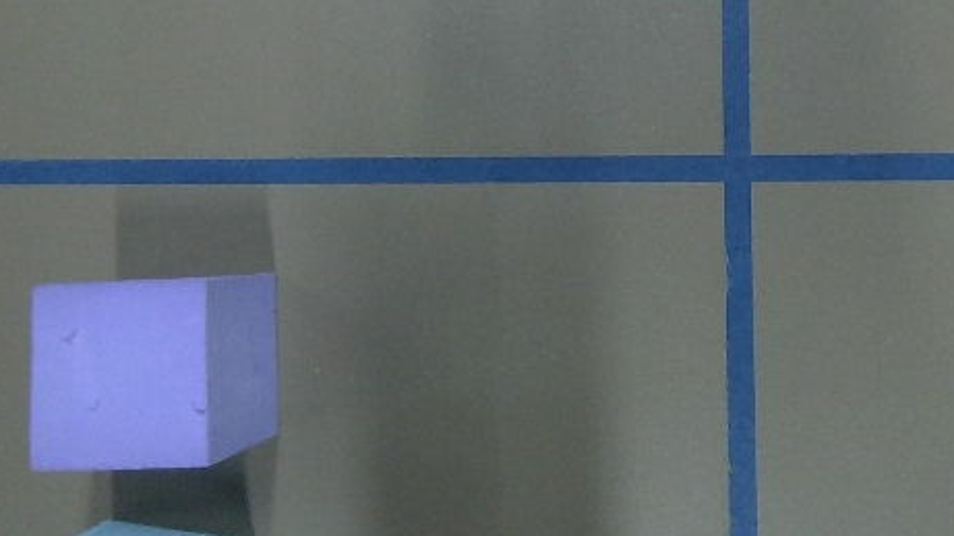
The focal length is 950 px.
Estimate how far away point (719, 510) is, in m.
0.346
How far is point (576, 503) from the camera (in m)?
0.351
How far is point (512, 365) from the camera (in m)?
0.359
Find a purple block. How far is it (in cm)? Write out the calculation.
Position in the image: (154, 371)
Endpoints: (32, 375), (276, 371)
Size in pixels = sqrt((276 - 32)^2 + (375 - 371)^2) = 244 px
True size: about 8.2 cm
Depth = focal length * true size / size in pixels = 950 * 8.2 / 244 = 31.9 cm
